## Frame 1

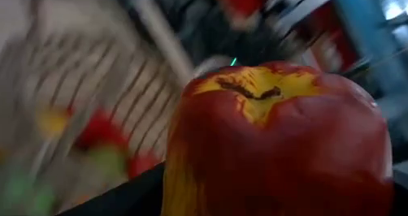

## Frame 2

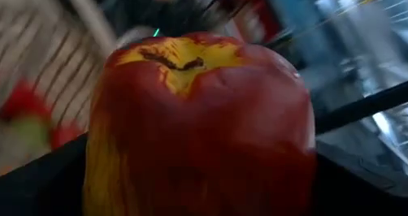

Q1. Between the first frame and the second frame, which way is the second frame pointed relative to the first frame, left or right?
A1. Right

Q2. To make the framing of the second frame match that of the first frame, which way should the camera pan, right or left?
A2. Left

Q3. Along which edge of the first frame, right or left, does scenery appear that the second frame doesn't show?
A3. Left

